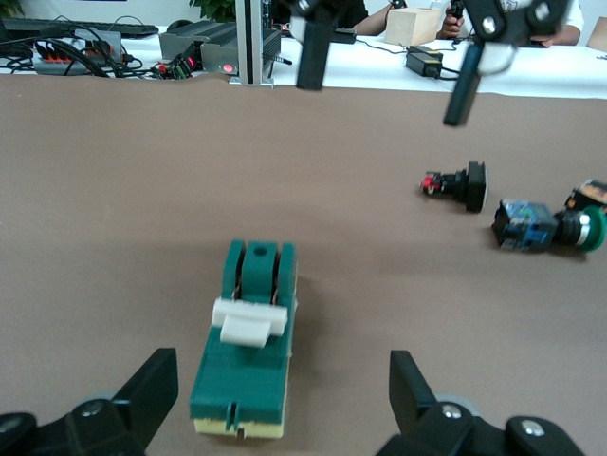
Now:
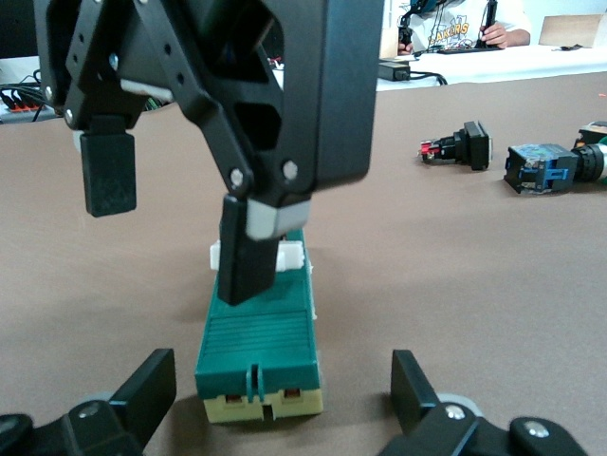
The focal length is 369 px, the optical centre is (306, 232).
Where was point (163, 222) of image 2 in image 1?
[178, 225]
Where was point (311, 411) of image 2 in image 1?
[273, 436]
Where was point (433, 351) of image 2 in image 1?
[379, 397]
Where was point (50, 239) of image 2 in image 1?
[80, 228]
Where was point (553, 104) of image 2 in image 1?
[570, 137]
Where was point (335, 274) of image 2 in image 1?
[317, 308]
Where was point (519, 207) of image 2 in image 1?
[496, 262]
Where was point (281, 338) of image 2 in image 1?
[257, 382]
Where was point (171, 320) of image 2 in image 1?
[176, 331]
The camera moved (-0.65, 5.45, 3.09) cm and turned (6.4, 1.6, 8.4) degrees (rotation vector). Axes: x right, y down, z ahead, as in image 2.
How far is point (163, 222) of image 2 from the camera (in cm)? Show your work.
In image 1: (178, 225)
Lens distortion: small
With the camera's turn undone = (178, 225) rotated by (-6.4, -1.6, -8.4) degrees = (169, 286)
Disparity in y = 286 − 222 = 64 px
Pixels from centre = 286 − 232 = 54 px
Depth = (focal length × move down − pixels from centre × move ahead) / disparity = (369 × 5.45 − 54 × 3.09) / 64 = (2011.05 − 166.86) / 64 = 1844.19 / 64 = 28.8 cm
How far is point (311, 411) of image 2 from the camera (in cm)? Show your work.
In image 1: (273, 436)
Lens distortion: small
With the camera's turn undone = (273, 436) rotated by (-6.4, -1.6, -8.4) degrees = (295, 498)
Disparity in y = 498 − 411 = 87 px
Pixels from centre = 498 − 232 = 266 px
Depth = (focal length × move down − pixels from centre × move ahead) / disparity = (369 × 5.45 − 266 × 3.09) / 87 = (2011.05 − 821.94) / 87 = 1189.11 / 87 = 13.7 cm
